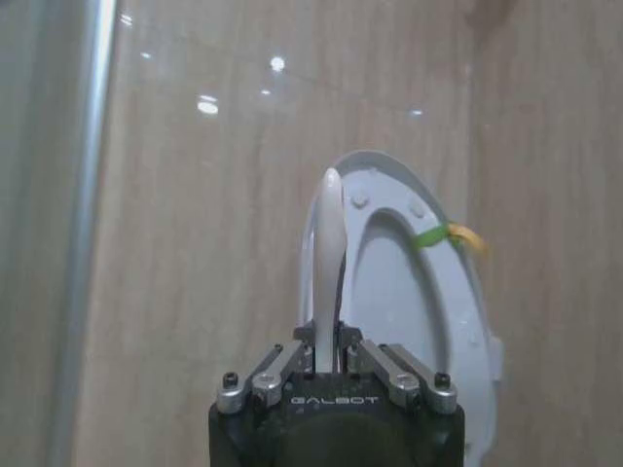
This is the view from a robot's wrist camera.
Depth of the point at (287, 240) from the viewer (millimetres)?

892 millimetres

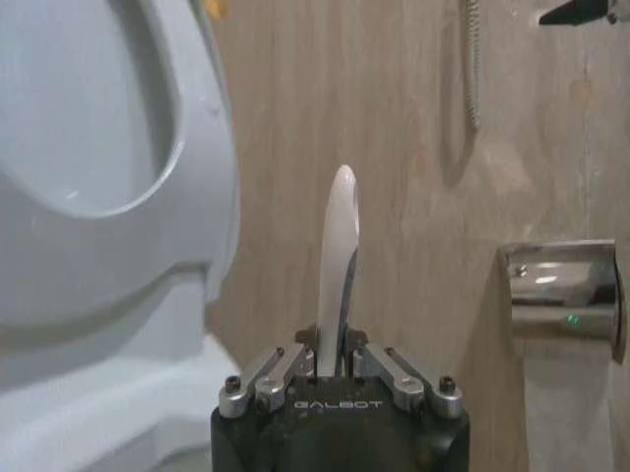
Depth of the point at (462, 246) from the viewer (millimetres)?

607 millimetres

